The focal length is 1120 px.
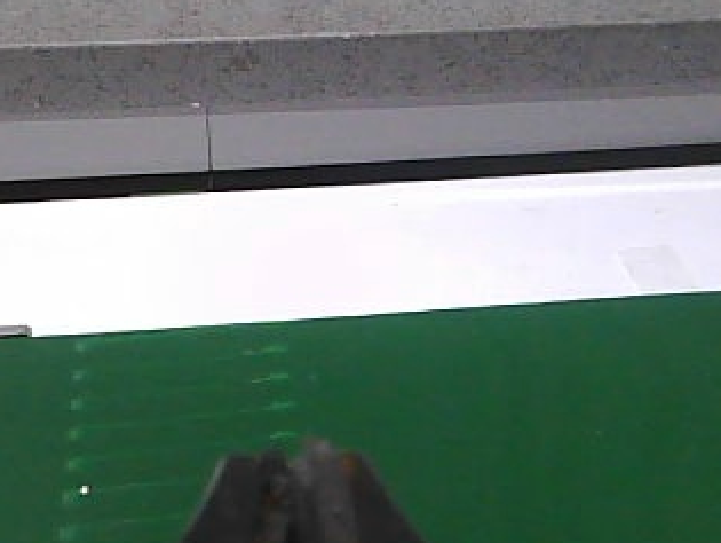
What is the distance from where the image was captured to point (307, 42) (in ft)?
1.908

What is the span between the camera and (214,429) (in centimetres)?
39.7

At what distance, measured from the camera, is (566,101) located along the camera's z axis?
633 millimetres

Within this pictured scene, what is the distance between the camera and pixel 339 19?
595 mm

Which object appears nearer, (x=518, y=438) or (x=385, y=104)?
(x=518, y=438)

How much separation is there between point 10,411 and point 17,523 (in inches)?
2.08

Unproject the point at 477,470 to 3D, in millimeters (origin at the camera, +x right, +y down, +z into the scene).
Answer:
(39, 67, 383)

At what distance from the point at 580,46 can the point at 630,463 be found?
0.285m

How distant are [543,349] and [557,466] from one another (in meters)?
0.060

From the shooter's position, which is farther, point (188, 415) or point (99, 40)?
point (99, 40)

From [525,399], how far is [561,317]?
0.166ft

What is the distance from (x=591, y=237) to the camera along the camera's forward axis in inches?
24.15

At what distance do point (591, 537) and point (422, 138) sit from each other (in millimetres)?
321

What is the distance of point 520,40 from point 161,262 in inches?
8.73

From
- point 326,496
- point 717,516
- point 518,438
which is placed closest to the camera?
point 326,496

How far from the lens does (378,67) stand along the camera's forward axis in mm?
597

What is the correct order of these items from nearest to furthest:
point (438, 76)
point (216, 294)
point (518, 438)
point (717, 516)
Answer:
point (717, 516), point (518, 438), point (216, 294), point (438, 76)

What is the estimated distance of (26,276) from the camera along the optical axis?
1.861 feet

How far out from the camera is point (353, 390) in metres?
0.414

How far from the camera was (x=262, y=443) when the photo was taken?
0.392 meters

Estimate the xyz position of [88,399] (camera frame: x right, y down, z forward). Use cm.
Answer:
(-10.0, 4.7, 40.7)

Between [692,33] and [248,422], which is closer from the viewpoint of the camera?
[248,422]

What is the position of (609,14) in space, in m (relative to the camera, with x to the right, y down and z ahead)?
(0.131, -0.136, 0.605)
